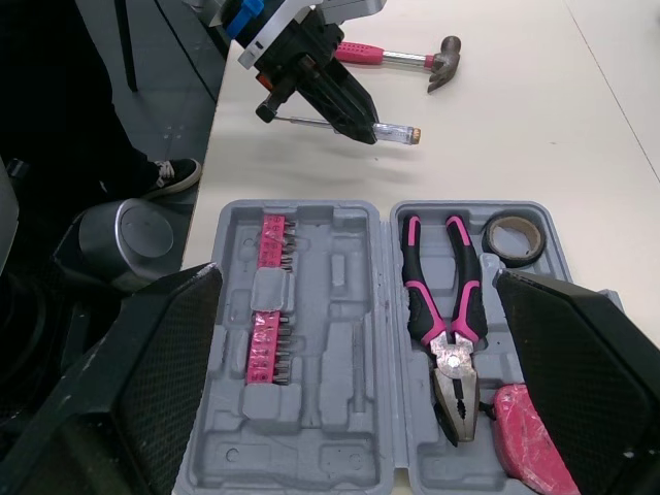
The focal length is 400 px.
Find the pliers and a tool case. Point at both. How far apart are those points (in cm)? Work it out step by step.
Pliers: at (450, 344), depth ≈ 25.6 cm
Tool case: at (352, 418), depth ≈ 23.9 cm
Offset across the image ≈ 7.5 cm
Depth offset = 25.6 - 23.9 = 1.7 cm
Straight-line distance = sqrt(offset across the image^2 + depth offset^2) = sqrt(7.5^2 + 1.7^2) = 7.7 cm
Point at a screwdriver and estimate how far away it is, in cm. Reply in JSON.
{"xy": [404, 134], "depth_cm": 32.0}
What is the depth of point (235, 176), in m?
0.356
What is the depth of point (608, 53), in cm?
43.3
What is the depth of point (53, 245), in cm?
36.8
